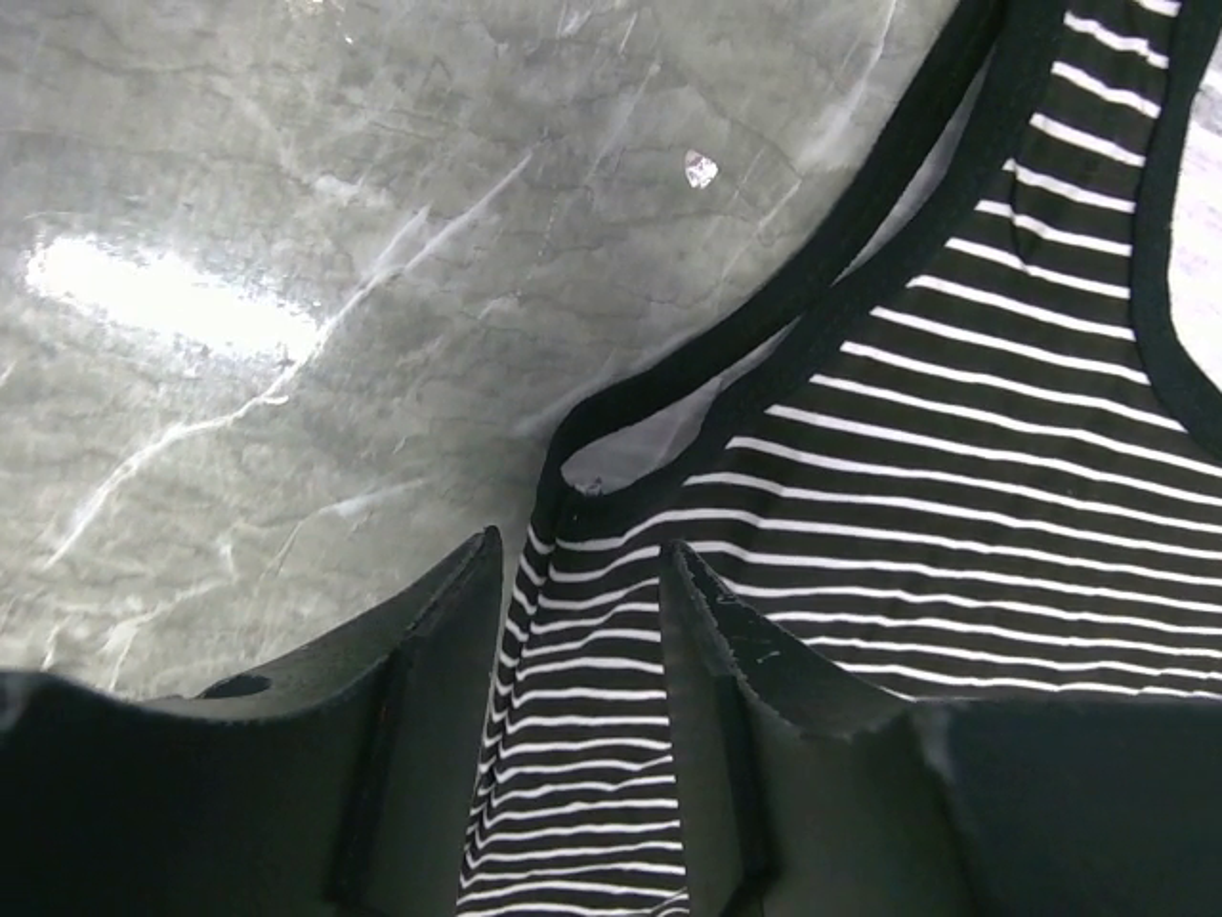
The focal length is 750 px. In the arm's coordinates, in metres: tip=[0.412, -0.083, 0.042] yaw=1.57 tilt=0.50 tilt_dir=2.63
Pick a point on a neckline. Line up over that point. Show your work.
Neckline: at (1028, 39)
Spot straight below the gripper: (554, 489)
Error right in the picture: about 0.098 m
Error up in the picture: about 0.093 m
Picture right, in the arm's axes = (cos(yaw), sin(yaw)) = (cos(1.57), sin(1.57)) = (0.001, 1.000)
Picture up, in the arm's axes = (-sin(yaw), cos(yaw)) = (-1.000, 0.001)
Move = error right * picture right + error up * picture up = 0.098 * (0.001, 1.000) + 0.093 * (-1.000, 0.001) = (-0.093, 0.098) m
Goal = tip + move = (0.412, -0.083) + (-0.093, 0.098) = (0.319, 0.015) m
Length of the move = sqrt((-0.093)^2 + 0.098^2) = 0.135 m
Lined up already (within 0.02 m)? 0.135 >= 0.02, so no
